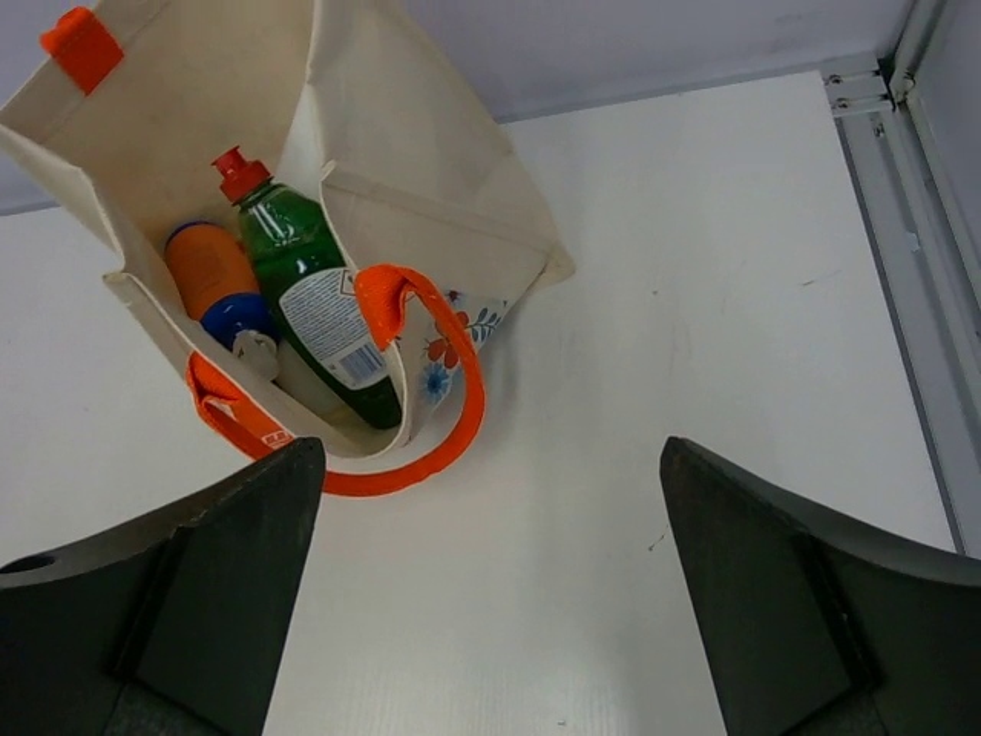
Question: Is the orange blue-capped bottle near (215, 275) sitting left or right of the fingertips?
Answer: left

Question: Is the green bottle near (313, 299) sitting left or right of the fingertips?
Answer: left

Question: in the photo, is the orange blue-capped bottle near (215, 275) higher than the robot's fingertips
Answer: yes

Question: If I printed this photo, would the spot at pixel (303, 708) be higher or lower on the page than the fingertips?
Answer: lower

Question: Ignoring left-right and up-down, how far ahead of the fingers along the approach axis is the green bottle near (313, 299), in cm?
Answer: 20 cm

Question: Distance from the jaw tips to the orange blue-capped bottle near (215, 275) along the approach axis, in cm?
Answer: 24 cm

